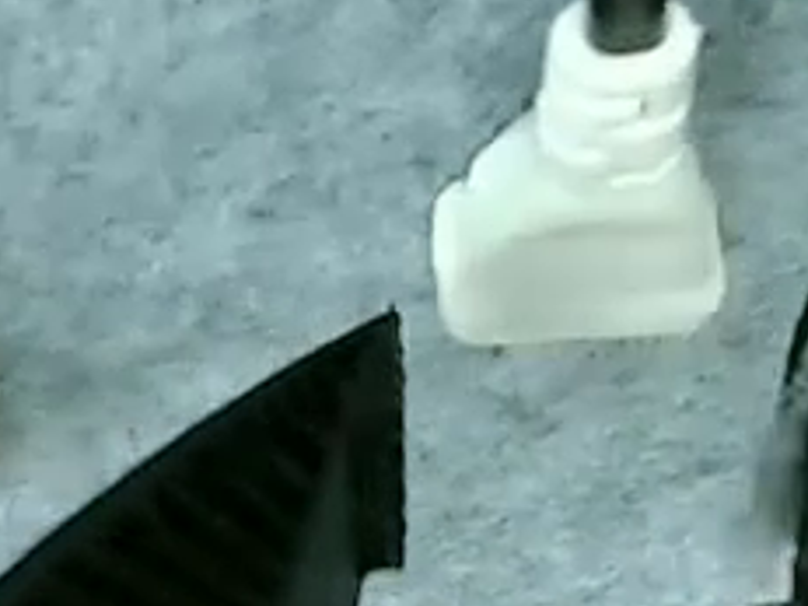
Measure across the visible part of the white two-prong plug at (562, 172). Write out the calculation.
True size ≈ 2.0 cm
Endpoints: (462, 178), (703, 164)
Size in pixels = √((703 - 462)² + (178 - 164)²) = 241 px
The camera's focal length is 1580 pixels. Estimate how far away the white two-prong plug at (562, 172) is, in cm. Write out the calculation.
Distance = focal length · true size / size in pixels = 1580 · 2.0 / 241 = 13.1 cm
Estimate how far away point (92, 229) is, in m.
0.134
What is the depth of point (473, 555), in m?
0.192
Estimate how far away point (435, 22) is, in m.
0.120
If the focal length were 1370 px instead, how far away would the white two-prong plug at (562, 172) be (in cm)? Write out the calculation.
Distance = focal length · true size / size in pixels = 1370 · 2.0 / 241 = 11.4 cm
